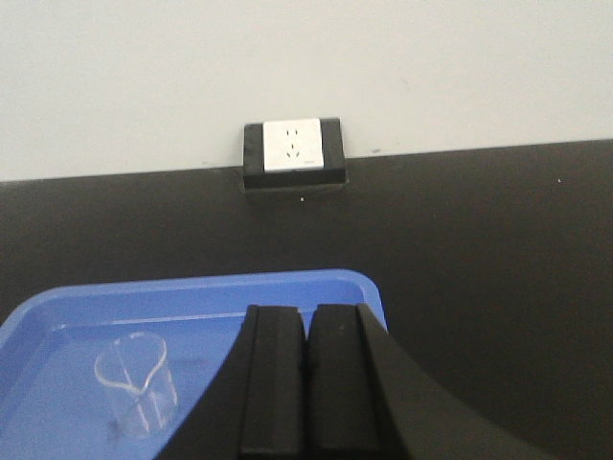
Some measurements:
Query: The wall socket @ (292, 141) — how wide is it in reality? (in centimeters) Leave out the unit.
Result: 8.6
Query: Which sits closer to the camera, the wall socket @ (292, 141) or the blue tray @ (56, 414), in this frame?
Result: blue tray
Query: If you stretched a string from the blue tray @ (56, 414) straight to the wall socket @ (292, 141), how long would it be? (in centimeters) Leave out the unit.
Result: 46.0
